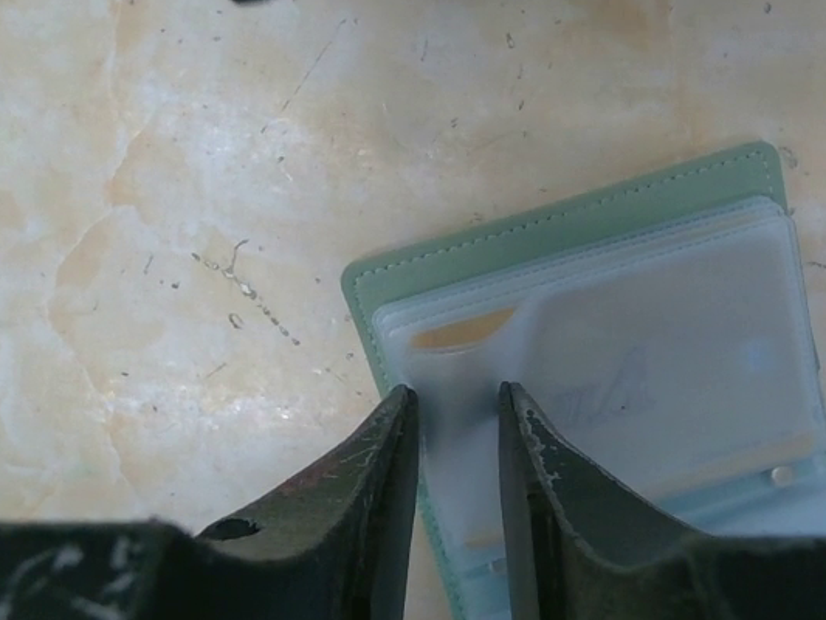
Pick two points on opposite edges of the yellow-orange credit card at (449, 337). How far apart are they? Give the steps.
True span ≈ 2.3 cm
Endpoints: (414, 348), (507, 320)
Apparent span = √((507 − 414)² + (348 − 320)²) = 97 px
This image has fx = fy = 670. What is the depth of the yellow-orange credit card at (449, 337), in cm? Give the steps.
Depth = focal length × true span / apparent span = 670 × 2.3 / 97 = 15.9 cm
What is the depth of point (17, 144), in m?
0.153
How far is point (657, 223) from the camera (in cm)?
15.8
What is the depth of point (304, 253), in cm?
15.8
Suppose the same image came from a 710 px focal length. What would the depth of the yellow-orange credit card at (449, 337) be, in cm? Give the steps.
Depth = focal length × true span / apparent span = 710 × 2.3 / 97 = 16.8 cm
